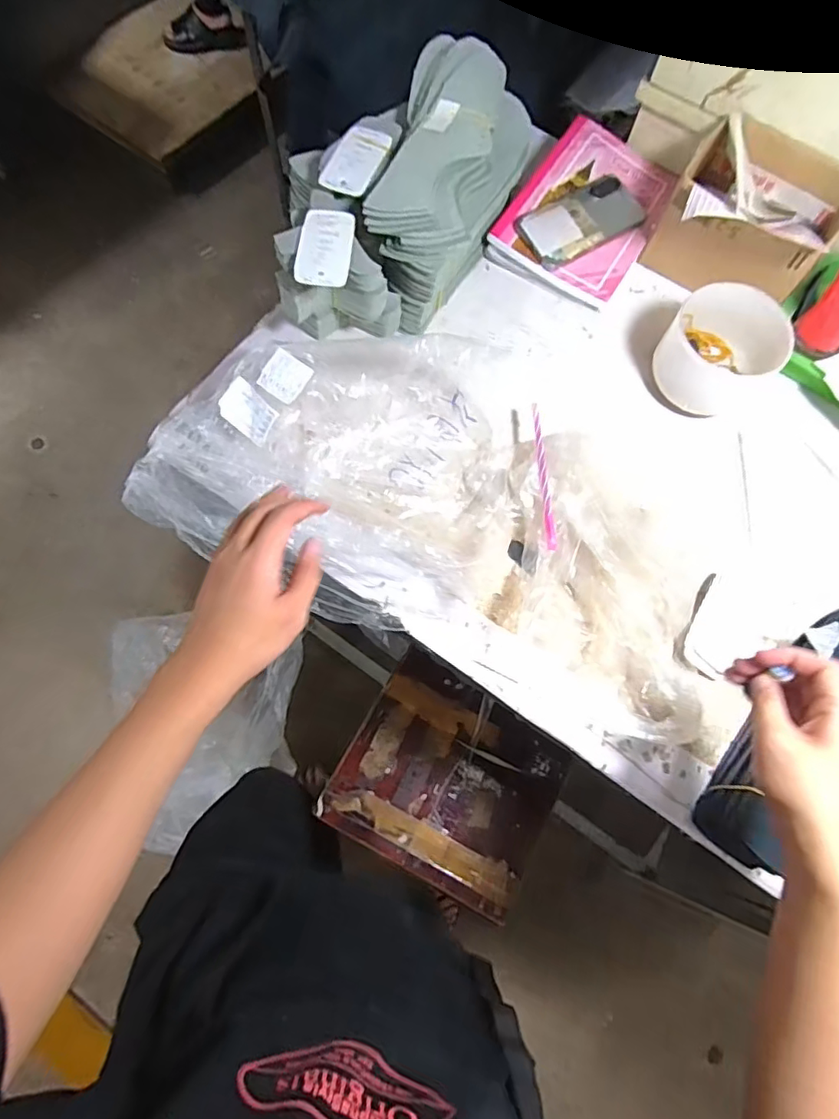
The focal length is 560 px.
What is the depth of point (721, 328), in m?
0.611
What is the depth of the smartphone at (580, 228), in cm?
71.8
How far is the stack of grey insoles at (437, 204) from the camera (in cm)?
66.4
